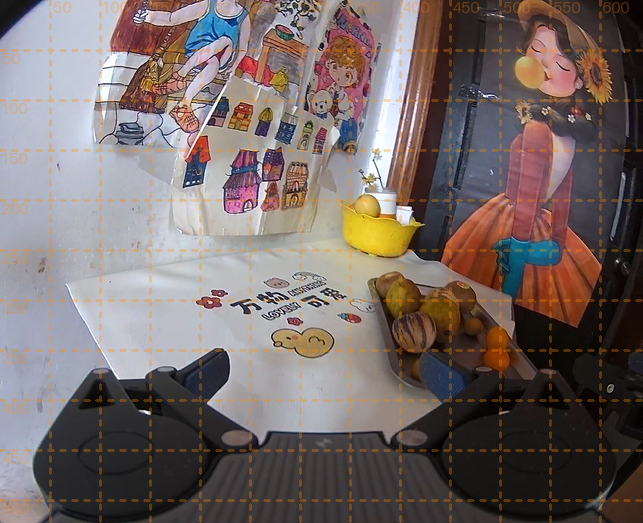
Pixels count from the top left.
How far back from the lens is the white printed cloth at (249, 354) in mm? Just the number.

270

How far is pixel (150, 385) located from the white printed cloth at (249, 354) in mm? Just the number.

197

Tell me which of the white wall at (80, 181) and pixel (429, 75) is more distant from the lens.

pixel (429, 75)

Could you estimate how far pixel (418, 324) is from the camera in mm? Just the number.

310

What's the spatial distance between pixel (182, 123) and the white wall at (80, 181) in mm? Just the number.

166

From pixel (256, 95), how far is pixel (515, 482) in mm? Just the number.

525

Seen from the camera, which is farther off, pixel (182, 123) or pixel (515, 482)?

pixel (182, 123)

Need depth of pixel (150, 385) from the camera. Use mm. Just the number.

78

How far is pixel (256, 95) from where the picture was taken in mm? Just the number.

413

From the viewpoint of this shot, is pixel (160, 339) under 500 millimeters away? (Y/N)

Y

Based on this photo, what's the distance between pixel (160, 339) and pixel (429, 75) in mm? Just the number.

883

